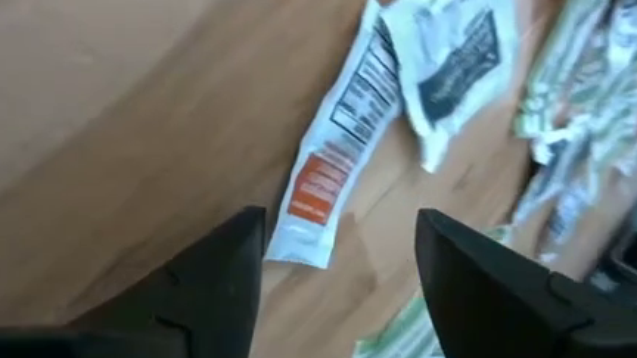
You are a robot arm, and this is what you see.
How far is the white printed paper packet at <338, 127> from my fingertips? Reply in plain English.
About 31 mm from the white printed paper packet at <338, 127>.
